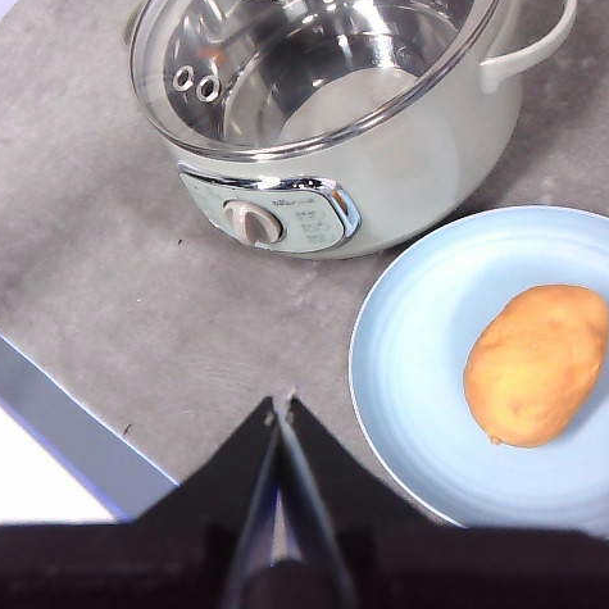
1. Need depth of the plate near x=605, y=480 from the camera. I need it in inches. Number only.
12.2
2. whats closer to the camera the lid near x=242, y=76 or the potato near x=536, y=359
potato
